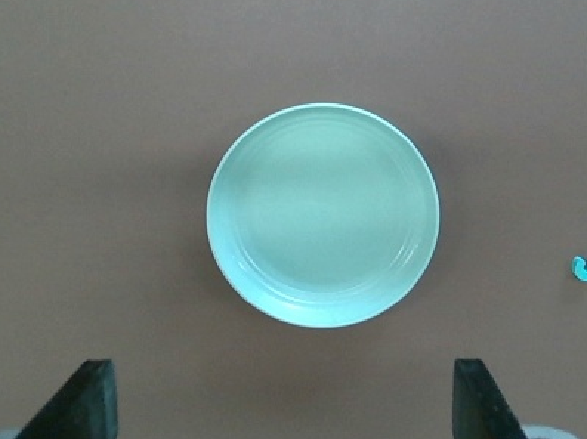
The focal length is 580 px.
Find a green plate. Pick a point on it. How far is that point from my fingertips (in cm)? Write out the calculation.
Where the fingertips would meet: pixel (286, 372), depth ~ 16.4 cm
Green plate: pixel (323, 204), depth ~ 50.9 cm
Ahead = object depth - fingertip depth = 50.9 - 16.4 = 34.5 cm
Right of the fingertips ~ 1.1 cm
Down from the fingertips ~ -1.9 cm
Distance = sqrt(ahead**2 + right**2 + down**2) = sqrt(34.5**2 + 1.1**2 + (-1.9)**2) = 34.6 cm
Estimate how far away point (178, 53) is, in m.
0.488
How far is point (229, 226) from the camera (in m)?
0.503
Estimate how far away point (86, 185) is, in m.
0.507
